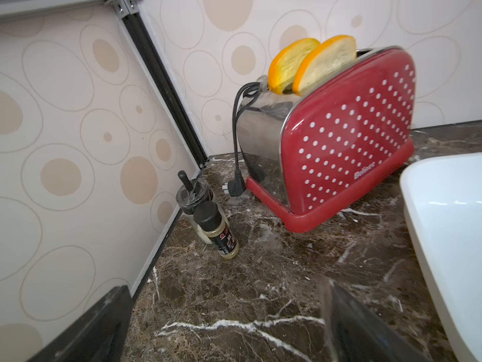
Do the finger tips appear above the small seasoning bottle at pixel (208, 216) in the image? no
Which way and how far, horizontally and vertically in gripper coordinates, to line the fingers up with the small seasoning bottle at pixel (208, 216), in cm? left 2.8; down 9.1
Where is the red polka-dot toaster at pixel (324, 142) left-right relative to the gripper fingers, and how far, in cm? right 12.7
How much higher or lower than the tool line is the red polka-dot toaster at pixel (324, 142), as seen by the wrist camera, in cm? up 1.0
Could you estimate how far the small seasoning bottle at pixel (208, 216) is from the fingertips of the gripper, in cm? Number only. 20.6
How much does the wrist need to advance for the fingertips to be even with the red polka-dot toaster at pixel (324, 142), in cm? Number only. 19.5
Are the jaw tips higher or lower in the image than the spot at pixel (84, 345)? higher
